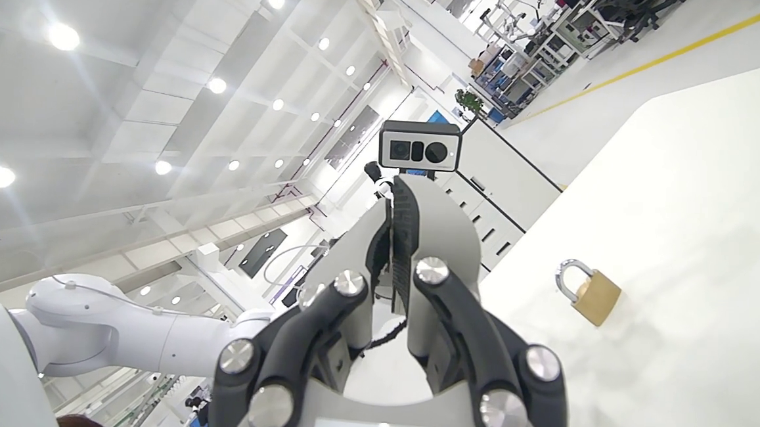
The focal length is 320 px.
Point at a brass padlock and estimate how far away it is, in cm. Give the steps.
Location: (597, 295)
Edge pixels: (572, 305), (599, 271)
Size in the image = √((599 - 572)² + (305 - 271)²) = 43 px
Physical size ≈ 4.2 cm
Distance = focal length · physical size / size in the image = 320 · 4.2 / 43 = 31.3 cm
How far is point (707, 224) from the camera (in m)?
0.258
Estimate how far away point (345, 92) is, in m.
6.242
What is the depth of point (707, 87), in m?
0.386
